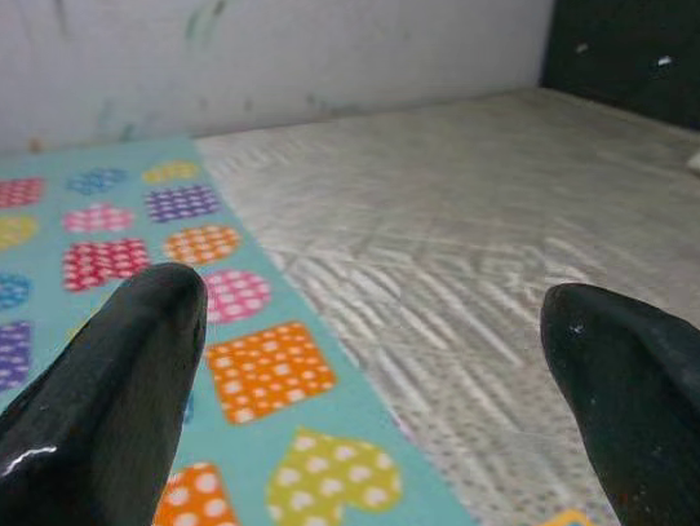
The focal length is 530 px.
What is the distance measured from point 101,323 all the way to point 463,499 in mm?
459

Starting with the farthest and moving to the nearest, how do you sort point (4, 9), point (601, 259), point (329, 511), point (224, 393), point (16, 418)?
point (4, 9) → point (601, 259) → point (224, 393) → point (329, 511) → point (16, 418)

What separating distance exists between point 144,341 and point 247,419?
1.634 ft

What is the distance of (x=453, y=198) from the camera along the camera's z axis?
3.350 ft

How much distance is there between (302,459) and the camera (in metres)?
0.498

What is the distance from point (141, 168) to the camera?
3.638 feet

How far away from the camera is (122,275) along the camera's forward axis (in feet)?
2.511

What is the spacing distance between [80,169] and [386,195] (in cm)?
64.1

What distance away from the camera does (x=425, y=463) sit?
19.50 inches

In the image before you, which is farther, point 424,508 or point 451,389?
point 451,389

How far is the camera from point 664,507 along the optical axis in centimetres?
6.9

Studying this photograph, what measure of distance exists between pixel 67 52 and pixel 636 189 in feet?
4.045

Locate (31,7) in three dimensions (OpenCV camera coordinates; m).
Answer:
(-0.650, -0.522, 1.065)

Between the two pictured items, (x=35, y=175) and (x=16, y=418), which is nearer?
(x=16, y=418)

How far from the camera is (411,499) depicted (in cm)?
46.1

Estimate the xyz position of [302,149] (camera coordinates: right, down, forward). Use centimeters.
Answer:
(-11.2, -27.0, 125.6)

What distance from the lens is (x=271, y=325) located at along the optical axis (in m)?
0.676

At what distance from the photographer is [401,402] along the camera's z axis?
22.17 inches

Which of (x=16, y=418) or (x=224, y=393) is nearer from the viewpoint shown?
(x=16, y=418)

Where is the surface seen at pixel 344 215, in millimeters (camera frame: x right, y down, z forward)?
(-10, -85, 950)

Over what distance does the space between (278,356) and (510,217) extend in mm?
532

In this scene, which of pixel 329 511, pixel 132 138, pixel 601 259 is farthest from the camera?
pixel 132 138

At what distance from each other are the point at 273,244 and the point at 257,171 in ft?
1.068
